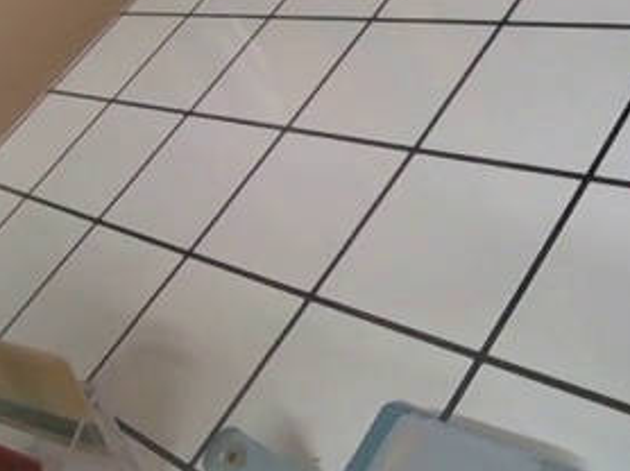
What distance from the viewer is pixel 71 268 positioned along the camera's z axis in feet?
1.831

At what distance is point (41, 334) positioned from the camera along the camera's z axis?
529mm

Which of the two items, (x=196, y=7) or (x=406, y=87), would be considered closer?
(x=406, y=87)

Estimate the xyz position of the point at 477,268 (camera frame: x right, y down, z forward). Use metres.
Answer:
(0.071, 0.014, 0.407)

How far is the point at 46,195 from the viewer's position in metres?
0.636

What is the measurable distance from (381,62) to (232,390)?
22.9cm

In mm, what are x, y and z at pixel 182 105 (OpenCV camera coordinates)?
(-95, -93, 627)

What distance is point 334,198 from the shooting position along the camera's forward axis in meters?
0.485

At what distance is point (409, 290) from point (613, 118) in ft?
0.413

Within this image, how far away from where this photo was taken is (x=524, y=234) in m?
0.407

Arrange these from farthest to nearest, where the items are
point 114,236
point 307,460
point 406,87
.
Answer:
point 114,236, point 406,87, point 307,460

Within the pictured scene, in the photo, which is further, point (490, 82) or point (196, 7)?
point (196, 7)

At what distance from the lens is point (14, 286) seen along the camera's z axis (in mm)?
576

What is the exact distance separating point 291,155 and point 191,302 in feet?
0.354

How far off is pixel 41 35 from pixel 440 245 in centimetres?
53.6

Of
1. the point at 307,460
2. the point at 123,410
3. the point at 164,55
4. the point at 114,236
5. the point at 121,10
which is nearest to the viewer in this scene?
the point at 307,460

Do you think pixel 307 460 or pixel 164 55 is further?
pixel 164 55

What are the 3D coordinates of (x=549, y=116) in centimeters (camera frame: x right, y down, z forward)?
(11.5, -5.9, 44.7)

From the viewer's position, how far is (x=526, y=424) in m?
0.348

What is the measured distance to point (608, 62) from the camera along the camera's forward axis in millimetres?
453

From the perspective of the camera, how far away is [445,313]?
1.310 ft

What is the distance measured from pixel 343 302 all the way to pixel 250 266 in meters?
0.070

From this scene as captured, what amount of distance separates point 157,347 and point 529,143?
21.6cm
